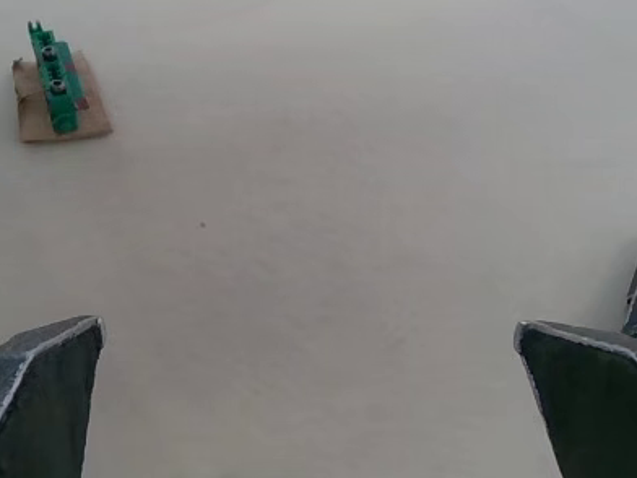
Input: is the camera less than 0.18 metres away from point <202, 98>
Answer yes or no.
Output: No.
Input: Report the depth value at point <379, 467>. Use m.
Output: 0.14
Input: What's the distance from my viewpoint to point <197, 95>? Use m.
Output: 0.24
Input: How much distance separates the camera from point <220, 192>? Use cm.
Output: 20
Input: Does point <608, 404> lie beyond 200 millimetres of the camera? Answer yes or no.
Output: No.
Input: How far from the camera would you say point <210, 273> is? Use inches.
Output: 7
